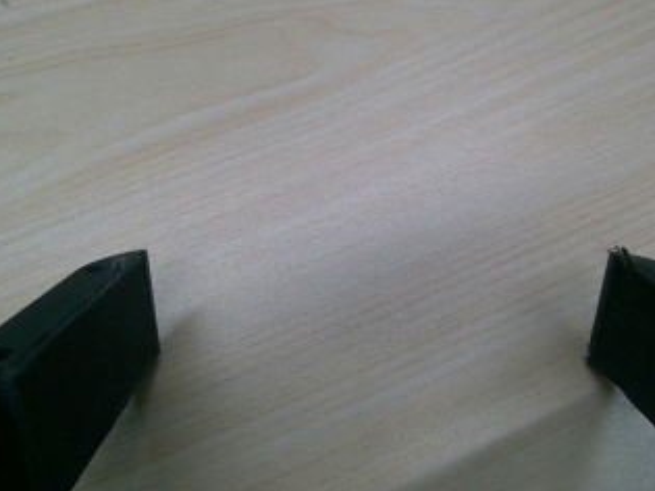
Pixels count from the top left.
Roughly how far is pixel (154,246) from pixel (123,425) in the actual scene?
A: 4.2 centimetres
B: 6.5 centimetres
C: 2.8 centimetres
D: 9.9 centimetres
A
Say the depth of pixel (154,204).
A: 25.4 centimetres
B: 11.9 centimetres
B
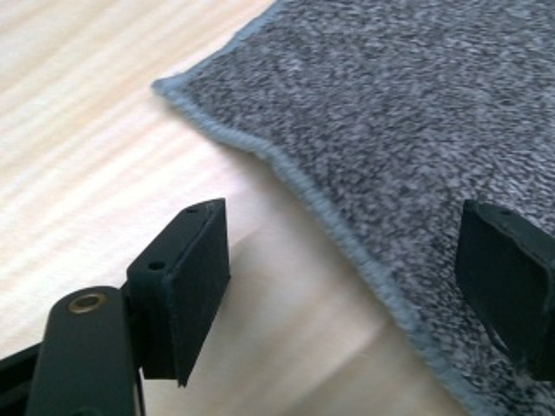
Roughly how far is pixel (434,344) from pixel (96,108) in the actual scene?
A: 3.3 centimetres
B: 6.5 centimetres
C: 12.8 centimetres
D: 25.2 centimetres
C
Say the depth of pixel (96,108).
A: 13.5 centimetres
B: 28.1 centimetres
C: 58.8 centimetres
A
